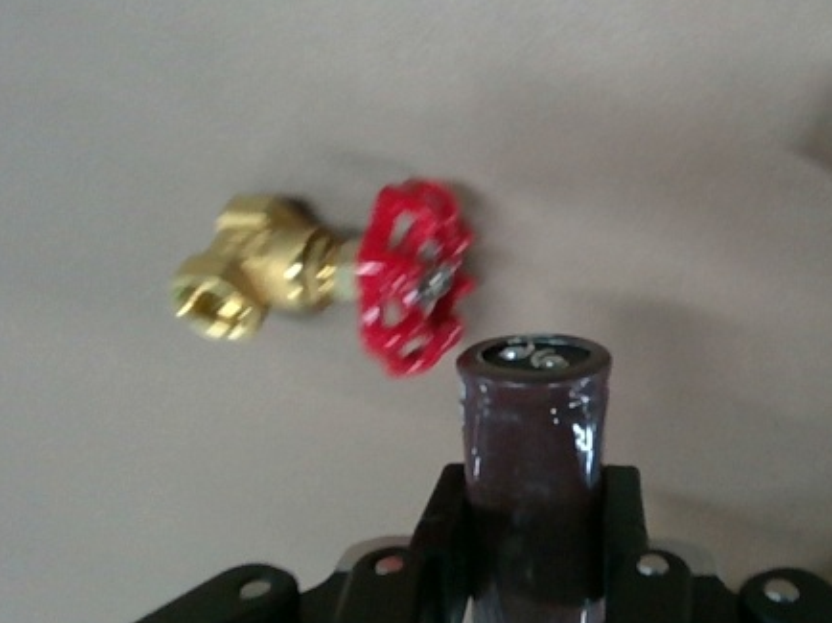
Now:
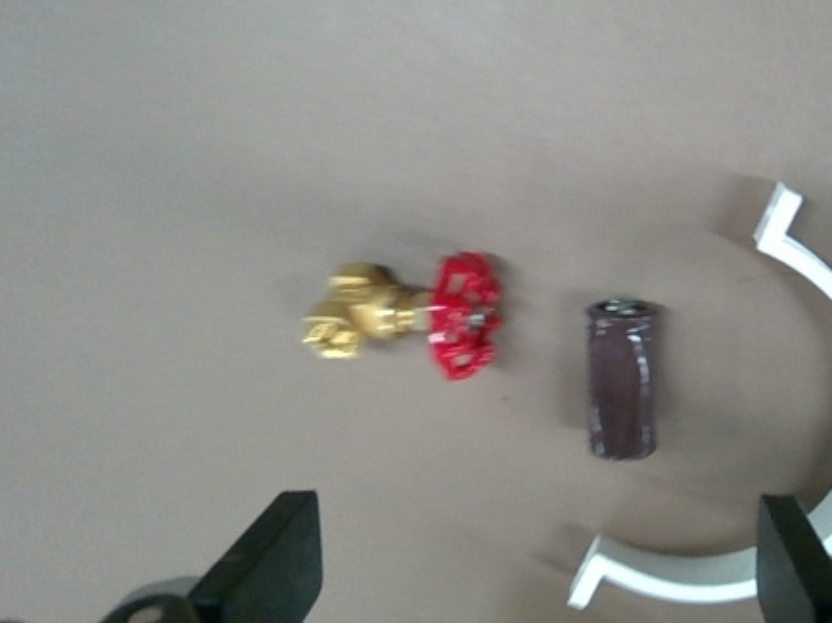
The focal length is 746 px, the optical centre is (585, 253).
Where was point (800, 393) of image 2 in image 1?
out of view
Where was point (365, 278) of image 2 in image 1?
[268, 218]
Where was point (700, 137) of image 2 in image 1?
[786, 1]
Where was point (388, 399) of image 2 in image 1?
[314, 389]
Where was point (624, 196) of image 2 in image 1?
[662, 95]
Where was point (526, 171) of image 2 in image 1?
[512, 54]
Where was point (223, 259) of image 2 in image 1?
[62, 186]
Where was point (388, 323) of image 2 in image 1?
[298, 287]
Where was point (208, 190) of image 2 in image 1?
[28, 81]
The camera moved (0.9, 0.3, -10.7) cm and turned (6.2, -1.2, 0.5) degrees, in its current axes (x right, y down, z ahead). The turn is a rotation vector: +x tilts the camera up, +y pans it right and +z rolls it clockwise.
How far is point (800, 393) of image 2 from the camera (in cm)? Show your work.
Match in image 1: out of view, so can't triangulate
Depth ≈ 31.9 cm
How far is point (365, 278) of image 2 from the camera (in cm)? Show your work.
Match in image 1: (268, 218)
Lens distortion: small
With the camera's turn undone = (268, 218) rotated by (-6.2, 1.2, -0.5) degrees = (286, 301)
Disparity in x = 286 - 365 = -79 px
Pixels from centre = 286 - 585 = -299 px
Depth = (focal length * move right - pixels from centre * move ahead) / disparity = (746 * 0.9 - (-299) * (-10.7)) / (-79) = (671.4 - 3199.3) / (-79) = -2527.9 / (-79) = 32.0 cm
